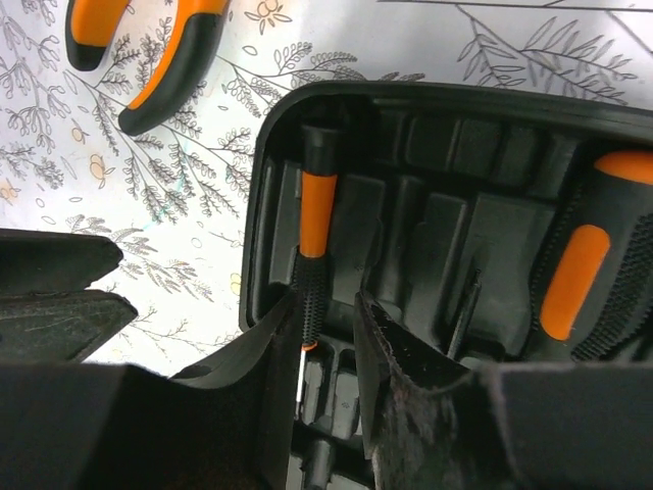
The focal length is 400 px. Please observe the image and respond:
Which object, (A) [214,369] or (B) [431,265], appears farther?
(B) [431,265]

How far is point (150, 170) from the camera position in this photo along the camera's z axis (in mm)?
201

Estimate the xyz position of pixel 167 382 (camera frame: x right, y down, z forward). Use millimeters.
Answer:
(-14, 11, 33)

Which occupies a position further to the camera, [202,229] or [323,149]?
[202,229]

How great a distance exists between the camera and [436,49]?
0.440 ft

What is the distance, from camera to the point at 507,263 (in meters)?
0.14

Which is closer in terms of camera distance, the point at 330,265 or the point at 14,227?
the point at 330,265

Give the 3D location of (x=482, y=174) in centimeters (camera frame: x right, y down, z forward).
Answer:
(5.2, -2.6, 13.6)

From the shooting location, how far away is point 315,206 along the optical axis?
5.45 inches

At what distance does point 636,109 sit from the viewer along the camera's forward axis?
0.10 meters

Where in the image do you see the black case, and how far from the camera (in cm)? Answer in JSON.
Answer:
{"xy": [266, 204], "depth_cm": 14.6}

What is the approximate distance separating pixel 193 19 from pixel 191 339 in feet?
0.56

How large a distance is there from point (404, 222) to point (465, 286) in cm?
3.1

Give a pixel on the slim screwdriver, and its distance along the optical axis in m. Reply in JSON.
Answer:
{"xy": [314, 218], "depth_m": 0.141}

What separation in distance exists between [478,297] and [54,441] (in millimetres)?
132

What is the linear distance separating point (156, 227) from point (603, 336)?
20.3 centimetres

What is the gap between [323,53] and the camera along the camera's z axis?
14.8 centimetres

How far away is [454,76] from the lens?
0.444ft

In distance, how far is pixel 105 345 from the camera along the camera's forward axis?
0.28 m
